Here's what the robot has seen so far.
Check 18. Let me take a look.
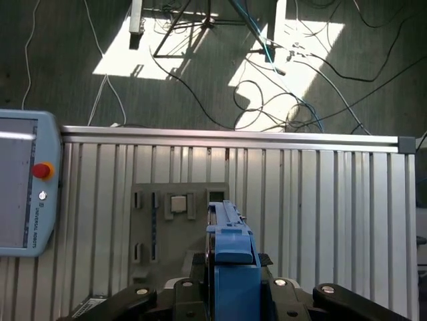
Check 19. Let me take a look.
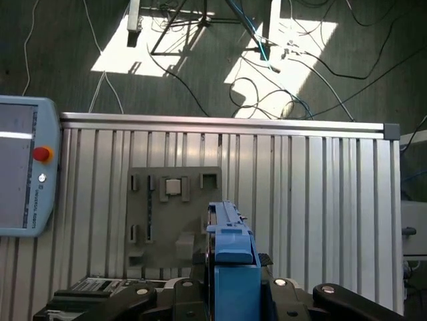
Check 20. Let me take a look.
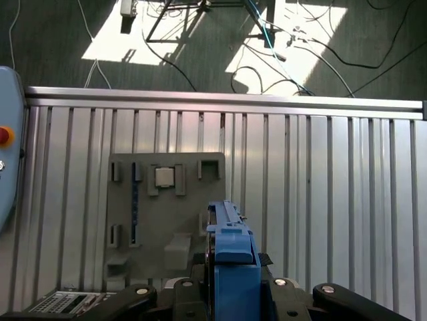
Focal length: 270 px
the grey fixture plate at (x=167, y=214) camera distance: 0.46 meters
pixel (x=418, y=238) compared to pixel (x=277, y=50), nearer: Pixel (x=418, y=238)
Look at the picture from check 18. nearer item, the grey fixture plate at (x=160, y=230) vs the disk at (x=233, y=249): The disk
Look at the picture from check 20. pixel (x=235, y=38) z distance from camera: 1.38 meters
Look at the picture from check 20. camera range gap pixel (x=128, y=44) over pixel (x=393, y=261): 0.88 meters
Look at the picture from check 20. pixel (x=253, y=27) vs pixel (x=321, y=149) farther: Pixel (x=253, y=27)
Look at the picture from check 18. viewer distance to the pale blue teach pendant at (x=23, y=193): 0.53 meters
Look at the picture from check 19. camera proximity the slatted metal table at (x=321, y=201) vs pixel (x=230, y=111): The slatted metal table at (x=321, y=201)
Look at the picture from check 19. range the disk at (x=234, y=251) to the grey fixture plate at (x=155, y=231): 0.48 meters
